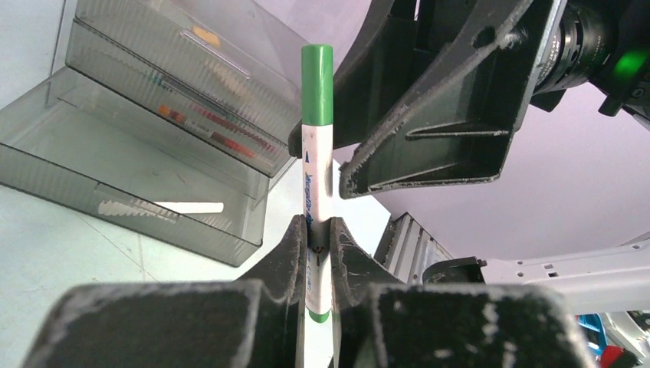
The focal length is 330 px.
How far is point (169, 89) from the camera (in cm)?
33.2
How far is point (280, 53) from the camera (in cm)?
45.7
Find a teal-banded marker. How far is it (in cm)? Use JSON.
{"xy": [316, 53], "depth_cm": 12.1}
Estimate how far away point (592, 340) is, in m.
0.786
